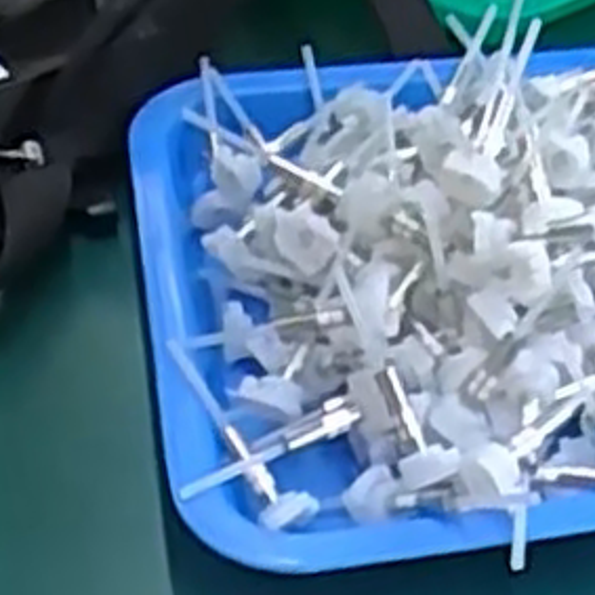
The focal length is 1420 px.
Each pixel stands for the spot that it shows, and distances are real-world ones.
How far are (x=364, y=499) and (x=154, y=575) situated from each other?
0.212ft

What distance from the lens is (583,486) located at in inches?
15.40

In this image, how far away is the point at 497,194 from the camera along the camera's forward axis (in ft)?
1.373

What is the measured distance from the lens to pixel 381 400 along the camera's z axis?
0.408m

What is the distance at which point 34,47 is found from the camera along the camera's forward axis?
0.517 meters

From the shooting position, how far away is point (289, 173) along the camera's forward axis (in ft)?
1.506

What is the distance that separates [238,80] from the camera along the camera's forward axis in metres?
0.531

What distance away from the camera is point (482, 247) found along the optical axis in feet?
1.351

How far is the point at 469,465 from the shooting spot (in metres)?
0.379

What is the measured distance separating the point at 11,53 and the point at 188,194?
3.21 inches

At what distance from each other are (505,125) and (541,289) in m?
0.061

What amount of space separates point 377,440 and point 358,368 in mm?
21

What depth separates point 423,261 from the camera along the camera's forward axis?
0.425 metres

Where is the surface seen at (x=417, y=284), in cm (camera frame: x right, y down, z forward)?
(3.6, -0.4, 42.7)

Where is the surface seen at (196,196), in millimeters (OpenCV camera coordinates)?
(-35, -36, 506)

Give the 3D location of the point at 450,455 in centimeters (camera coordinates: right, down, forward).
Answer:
(4.3, 4.4, 39.1)
